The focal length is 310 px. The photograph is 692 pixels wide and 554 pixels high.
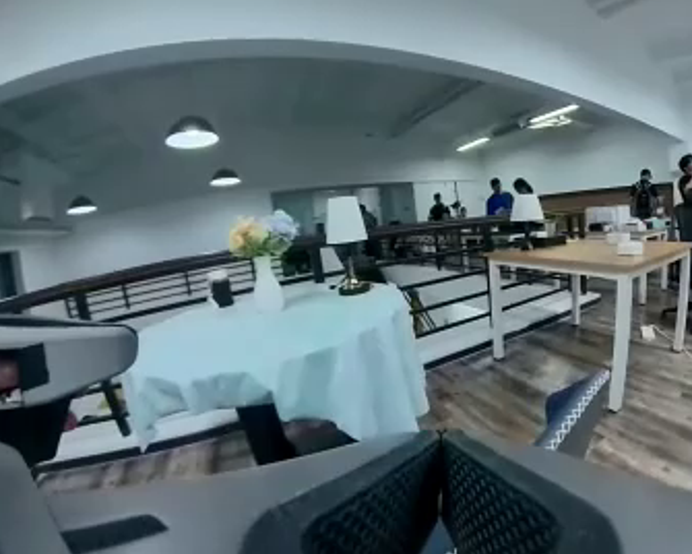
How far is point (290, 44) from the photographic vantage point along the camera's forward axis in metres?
1.653

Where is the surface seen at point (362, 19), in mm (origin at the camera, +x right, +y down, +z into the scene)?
(4, -1636, 1698)

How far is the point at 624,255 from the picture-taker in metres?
1.138

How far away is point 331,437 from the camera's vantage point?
4.946ft

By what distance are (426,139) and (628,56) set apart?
4.226m

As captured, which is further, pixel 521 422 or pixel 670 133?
pixel 670 133

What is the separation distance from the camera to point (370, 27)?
171.6cm

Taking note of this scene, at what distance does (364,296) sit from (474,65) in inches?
78.33

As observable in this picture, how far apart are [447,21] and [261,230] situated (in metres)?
2.107

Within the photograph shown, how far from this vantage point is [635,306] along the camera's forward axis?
2.125m

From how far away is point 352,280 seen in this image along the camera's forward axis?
1262 millimetres

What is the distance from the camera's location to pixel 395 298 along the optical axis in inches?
42.11

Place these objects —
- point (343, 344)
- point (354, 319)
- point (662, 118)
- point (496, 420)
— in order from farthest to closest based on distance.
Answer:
point (662, 118) > point (496, 420) > point (354, 319) > point (343, 344)

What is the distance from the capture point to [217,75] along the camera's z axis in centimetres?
380.0

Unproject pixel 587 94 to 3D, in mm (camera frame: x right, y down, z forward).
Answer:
(2329, -1934, 2259)

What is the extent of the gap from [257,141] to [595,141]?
20.558ft

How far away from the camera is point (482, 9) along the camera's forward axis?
1.900m

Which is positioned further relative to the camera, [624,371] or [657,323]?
[657,323]

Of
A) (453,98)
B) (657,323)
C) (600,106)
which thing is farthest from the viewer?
(453,98)

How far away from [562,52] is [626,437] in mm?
3323

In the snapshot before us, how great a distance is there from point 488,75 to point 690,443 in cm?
274.3

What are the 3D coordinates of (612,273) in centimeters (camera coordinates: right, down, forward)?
(112.9, -1.1, 102.0)
